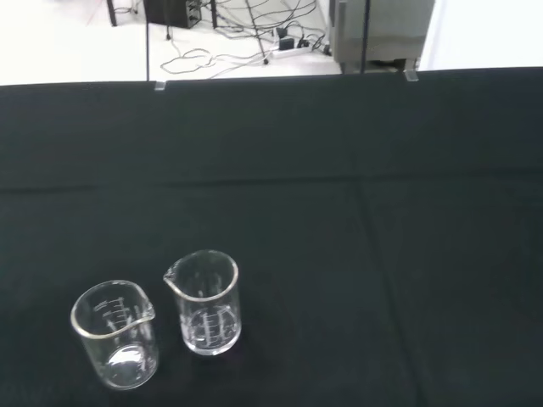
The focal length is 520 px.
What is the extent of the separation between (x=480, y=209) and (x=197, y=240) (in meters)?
0.395

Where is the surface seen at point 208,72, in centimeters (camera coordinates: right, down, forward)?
(-30.4, -61.2, 240.3)

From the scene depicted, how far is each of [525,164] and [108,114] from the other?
703mm

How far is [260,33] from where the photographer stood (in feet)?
8.921

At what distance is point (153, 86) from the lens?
39.70 inches

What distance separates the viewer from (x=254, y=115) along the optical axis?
3.035 feet

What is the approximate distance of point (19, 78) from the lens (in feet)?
7.773

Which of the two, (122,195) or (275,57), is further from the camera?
(275,57)

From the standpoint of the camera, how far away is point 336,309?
1.965 feet

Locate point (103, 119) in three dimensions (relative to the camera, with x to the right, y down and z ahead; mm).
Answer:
(-299, -149, 916)

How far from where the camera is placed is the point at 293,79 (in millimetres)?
1026

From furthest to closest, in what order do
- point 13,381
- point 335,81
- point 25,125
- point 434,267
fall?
point 335,81
point 25,125
point 434,267
point 13,381

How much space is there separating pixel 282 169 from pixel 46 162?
0.371 meters

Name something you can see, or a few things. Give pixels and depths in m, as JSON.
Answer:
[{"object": "metal stand", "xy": [365, 35], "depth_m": 2.014}]

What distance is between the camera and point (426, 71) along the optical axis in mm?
1044

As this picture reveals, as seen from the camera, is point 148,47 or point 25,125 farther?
point 148,47

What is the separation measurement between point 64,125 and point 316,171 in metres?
0.447

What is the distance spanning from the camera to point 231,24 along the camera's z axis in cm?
281.3
